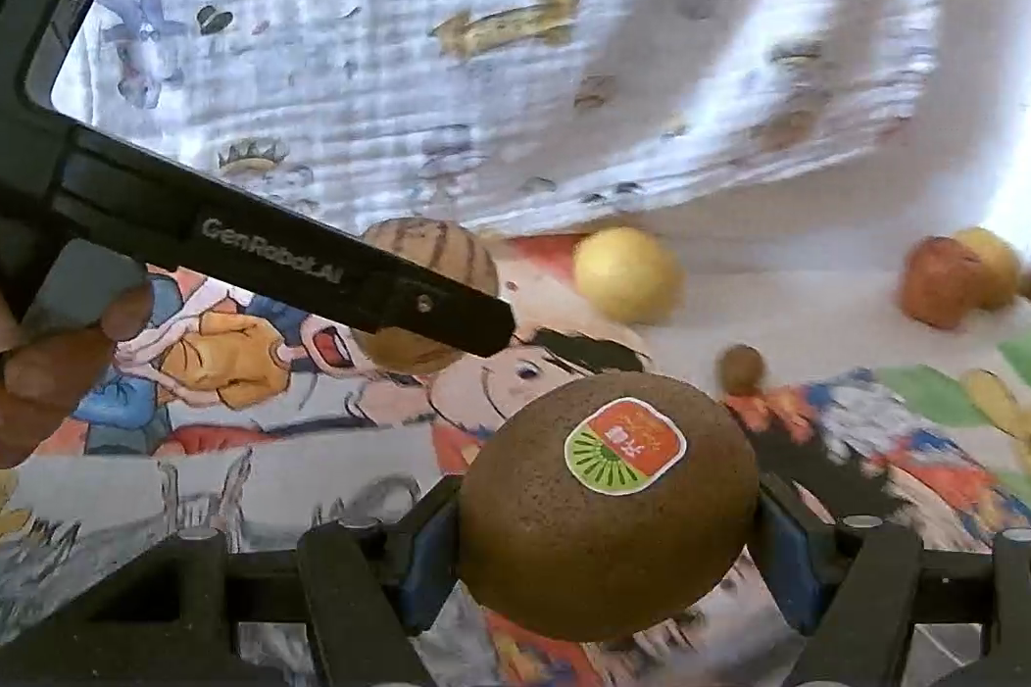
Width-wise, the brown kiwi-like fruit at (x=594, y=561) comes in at 5.0 centimetres.
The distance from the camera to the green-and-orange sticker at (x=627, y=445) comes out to 11.7 centimetres.
